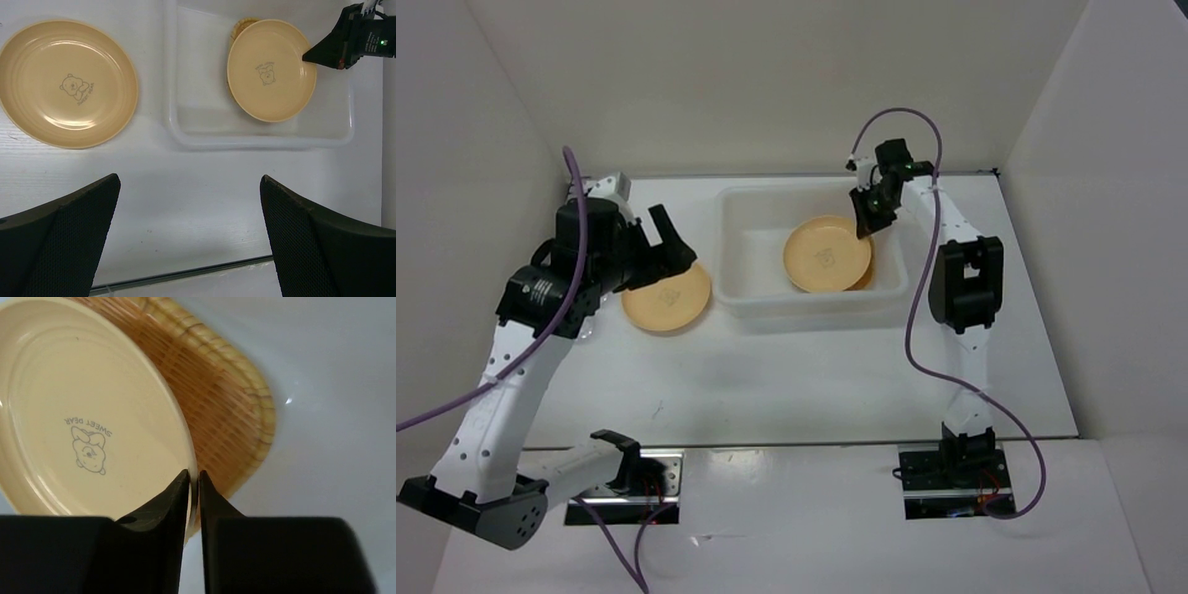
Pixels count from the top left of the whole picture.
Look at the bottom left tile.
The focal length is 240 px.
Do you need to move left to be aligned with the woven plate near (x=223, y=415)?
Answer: no
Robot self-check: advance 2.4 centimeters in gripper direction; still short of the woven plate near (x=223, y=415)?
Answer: yes
